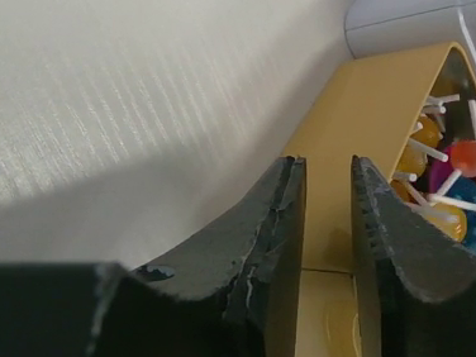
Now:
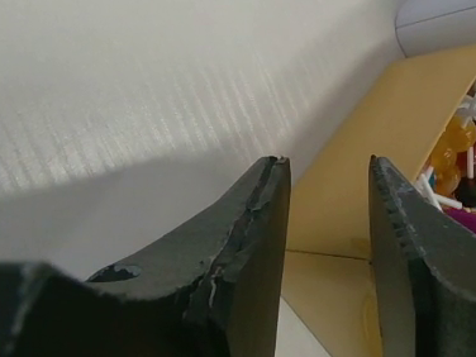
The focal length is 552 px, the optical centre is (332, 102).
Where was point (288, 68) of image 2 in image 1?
[244, 74]
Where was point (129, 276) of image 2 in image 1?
on the gripper
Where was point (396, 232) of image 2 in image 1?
on the gripper
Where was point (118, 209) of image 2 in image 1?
[77, 233]
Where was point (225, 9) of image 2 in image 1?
[181, 13]
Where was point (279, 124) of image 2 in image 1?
[235, 130]
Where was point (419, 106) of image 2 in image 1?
[378, 110]
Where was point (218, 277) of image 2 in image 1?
on the gripper
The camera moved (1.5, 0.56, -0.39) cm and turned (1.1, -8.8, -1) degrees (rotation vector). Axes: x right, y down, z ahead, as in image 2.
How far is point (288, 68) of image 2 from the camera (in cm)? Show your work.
In image 1: (244, 74)
Lens distortion: small
With the camera's turn undone = (244, 74) rotated by (-1.1, 8.8, 1) degrees = (330, 84)
Parallax in x = 330 - 288 = 42 px
Pixels from centre = 330 - 332 = -2 px
Depth = (focal length * move right - pixels from centre * move ahead) / parallax = (552 * 1.5 - (-2) * (-0.39)) / 42 = (828 - 0.78) / 42 = 827.22 / 42 = 19.7 cm
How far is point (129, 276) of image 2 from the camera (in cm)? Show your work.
In image 1: it moves with the camera, so can't triangulate
Depth: about 7.0 cm
